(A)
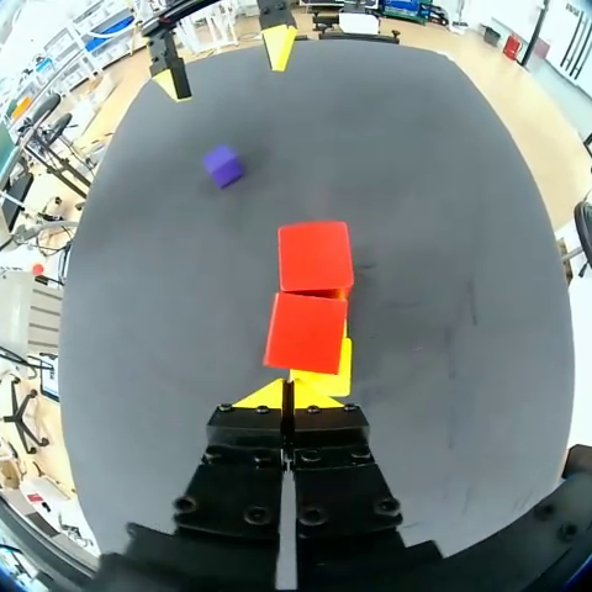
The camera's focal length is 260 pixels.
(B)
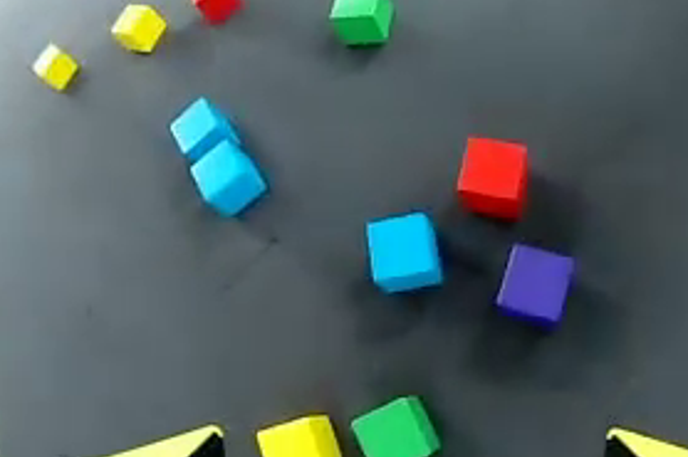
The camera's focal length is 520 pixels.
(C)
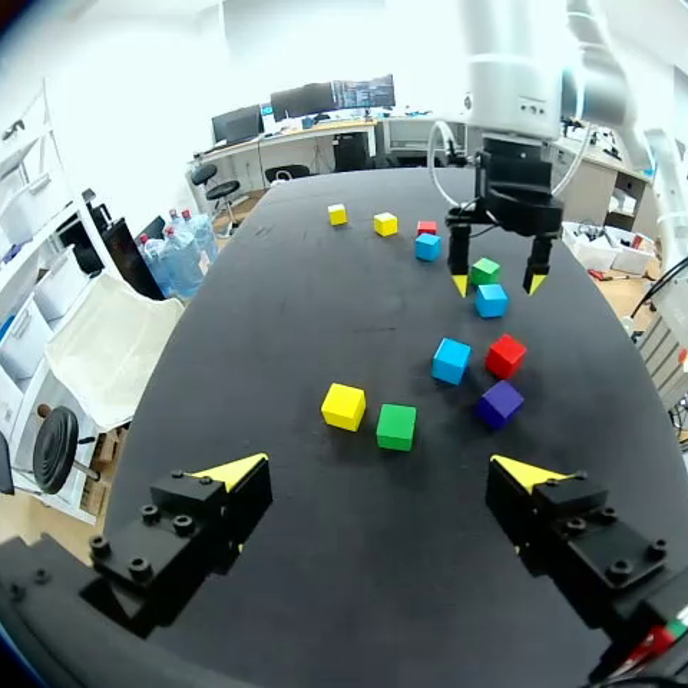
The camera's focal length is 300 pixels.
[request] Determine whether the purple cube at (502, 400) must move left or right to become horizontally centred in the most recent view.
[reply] left
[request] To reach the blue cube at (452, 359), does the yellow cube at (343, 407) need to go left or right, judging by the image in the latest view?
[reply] right
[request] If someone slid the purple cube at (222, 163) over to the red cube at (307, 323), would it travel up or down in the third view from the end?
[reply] down
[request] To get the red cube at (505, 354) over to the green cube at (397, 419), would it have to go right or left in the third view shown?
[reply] left
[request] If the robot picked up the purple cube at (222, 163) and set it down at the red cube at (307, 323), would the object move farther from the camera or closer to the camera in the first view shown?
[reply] closer
